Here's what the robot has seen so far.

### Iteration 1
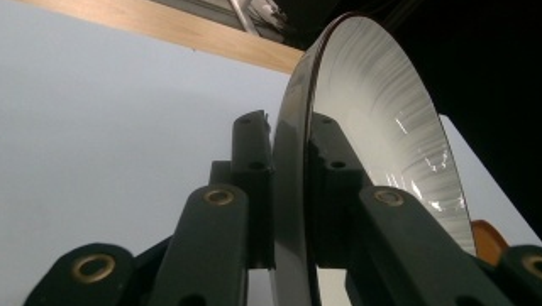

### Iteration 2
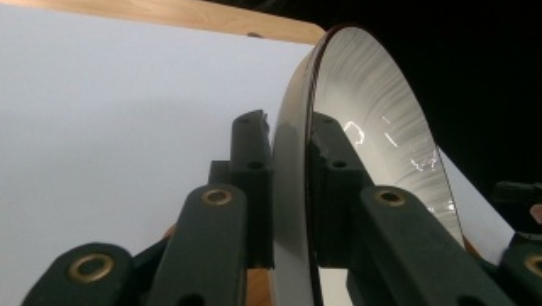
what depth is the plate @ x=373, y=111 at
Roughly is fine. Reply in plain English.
The depth at the plate @ x=373, y=111 is 21 cm.
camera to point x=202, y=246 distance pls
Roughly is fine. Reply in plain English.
From the viewpoint of this photo, point x=202, y=246 is 6 cm away.
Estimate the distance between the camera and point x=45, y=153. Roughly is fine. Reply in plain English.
The estimated depth of point x=45, y=153 from the camera is 22 cm.
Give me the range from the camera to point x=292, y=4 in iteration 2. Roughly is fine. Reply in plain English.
The range from the camera to point x=292, y=4 in iteration 2 is 156 cm.
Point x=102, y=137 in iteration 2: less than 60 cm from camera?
yes
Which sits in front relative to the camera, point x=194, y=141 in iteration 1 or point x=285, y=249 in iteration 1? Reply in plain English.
Comparing point x=194, y=141 in iteration 1 and point x=285, y=249 in iteration 1, the smaller distance from the camera belongs to point x=285, y=249 in iteration 1.
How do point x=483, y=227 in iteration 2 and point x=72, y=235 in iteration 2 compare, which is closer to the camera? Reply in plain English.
Between point x=483, y=227 in iteration 2 and point x=72, y=235 in iteration 2, the one that comes first in depth is point x=72, y=235 in iteration 2.
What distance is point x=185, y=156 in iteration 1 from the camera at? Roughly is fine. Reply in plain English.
The depth of point x=185, y=156 in iteration 1 is 28 cm.
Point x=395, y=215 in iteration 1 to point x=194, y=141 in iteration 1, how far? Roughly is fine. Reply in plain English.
Measured in 3D, the distance from point x=395, y=215 in iteration 1 to point x=194, y=141 in iteration 1 is 24 cm.
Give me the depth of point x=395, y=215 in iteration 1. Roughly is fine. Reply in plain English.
The distance from the camera to point x=395, y=215 in iteration 1 is 7 cm.
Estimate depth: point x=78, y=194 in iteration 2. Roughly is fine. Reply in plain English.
The z-distance from the camera to point x=78, y=194 in iteration 2 is 22 cm.
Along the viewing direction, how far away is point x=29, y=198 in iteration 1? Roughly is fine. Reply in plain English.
Point x=29, y=198 in iteration 1 has a depth from the camera of 19 cm.
